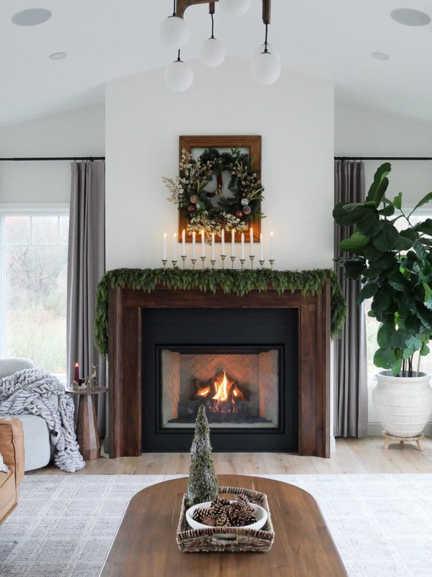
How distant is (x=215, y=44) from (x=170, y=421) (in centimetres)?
324

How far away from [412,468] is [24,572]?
2849 mm

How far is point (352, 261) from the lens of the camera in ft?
15.0

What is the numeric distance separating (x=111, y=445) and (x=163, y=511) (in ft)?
7.20

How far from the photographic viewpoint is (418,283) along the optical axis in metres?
4.25

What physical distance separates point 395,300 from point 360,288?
823mm

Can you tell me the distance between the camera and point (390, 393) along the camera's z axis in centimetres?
484

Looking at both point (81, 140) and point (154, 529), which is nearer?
point (154, 529)

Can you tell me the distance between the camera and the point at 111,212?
481 cm

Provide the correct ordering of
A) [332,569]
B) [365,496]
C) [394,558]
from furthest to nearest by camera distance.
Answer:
[365,496] > [394,558] > [332,569]

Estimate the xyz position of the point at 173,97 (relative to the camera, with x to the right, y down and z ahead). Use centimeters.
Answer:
(-34, -153, 481)

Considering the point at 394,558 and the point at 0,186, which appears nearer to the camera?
the point at 394,558

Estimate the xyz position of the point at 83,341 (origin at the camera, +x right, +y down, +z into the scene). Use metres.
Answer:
(-1.15, 0.46, 5.22)

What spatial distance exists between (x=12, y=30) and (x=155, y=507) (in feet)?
8.81

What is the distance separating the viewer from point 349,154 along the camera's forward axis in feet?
17.5

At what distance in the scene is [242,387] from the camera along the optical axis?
4902mm

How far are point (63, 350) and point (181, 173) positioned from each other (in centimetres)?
199

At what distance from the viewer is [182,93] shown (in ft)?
15.8

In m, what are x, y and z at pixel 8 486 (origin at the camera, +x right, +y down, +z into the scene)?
(-1.03, 0.98, 2.98)

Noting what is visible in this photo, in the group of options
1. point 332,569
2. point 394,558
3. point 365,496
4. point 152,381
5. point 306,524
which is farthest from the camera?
point 152,381

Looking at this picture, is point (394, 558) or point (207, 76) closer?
point (394, 558)

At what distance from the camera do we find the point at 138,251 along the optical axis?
15.8 ft

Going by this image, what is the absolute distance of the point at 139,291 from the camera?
4645 millimetres
